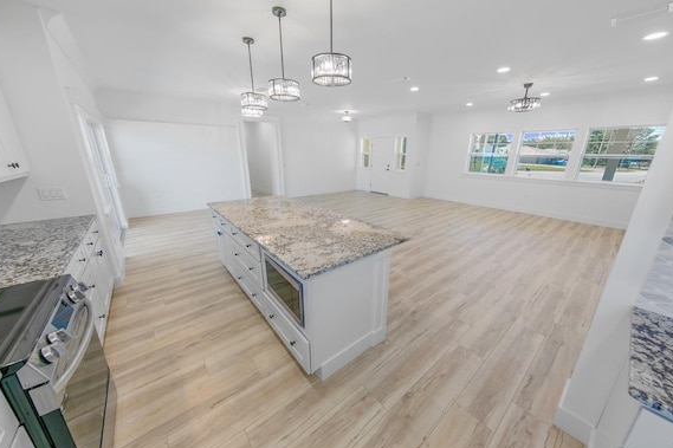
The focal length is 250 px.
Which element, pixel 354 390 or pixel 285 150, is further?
pixel 285 150

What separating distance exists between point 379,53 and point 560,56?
2.19m

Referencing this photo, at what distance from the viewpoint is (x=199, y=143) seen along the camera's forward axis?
19.8 ft

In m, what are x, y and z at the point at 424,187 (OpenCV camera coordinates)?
(2.85, -1.19, 7.90)

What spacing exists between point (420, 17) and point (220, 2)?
1706 mm

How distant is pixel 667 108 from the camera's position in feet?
13.6

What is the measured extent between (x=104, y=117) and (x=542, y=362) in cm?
749

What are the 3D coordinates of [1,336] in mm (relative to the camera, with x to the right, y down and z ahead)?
(-1237, 416, 962)

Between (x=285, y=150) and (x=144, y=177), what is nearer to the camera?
(x=144, y=177)

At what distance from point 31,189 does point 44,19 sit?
1422 millimetres

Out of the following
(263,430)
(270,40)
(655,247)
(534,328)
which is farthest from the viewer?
(270,40)

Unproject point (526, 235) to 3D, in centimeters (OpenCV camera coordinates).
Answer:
(351, 22, 444)

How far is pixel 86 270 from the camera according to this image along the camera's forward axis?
1914 millimetres

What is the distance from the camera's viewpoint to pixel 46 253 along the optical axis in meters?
1.66

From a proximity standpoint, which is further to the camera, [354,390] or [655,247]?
[354,390]

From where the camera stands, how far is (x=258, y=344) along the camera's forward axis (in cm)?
203

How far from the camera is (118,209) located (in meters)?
4.84

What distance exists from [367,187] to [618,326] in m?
8.09

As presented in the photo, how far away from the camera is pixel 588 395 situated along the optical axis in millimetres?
1261

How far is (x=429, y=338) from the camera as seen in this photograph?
6.73ft

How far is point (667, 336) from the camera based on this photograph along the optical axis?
87 centimetres

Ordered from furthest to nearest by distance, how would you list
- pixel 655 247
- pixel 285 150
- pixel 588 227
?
pixel 285 150
pixel 588 227
pixel 655 247

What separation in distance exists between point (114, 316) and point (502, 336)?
3510 millimetres
